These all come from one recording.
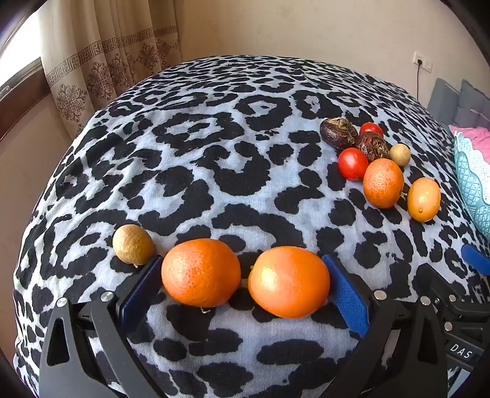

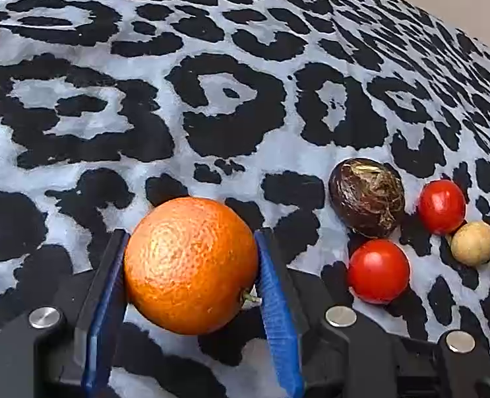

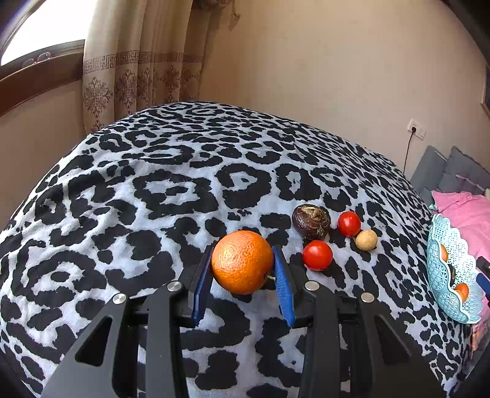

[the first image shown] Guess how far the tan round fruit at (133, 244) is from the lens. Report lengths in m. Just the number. 0.097
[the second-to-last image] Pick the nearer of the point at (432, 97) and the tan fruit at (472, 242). tan fruit at (472, 242)
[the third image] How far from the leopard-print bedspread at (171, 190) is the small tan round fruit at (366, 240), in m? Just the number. 0.223
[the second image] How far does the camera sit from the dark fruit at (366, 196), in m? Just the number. 0.187
